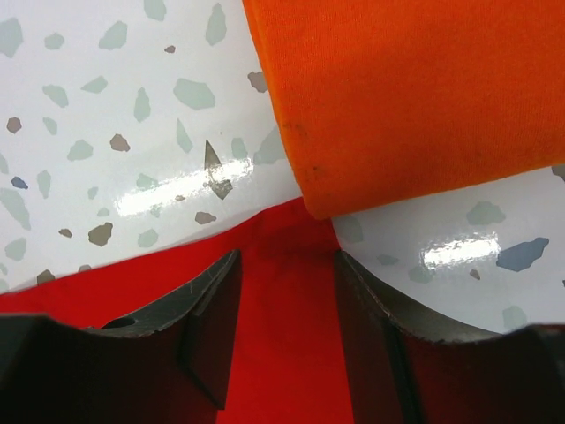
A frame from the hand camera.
Compute the distance between the fingertips and the red cloth at (289, 379).
7.1cm.
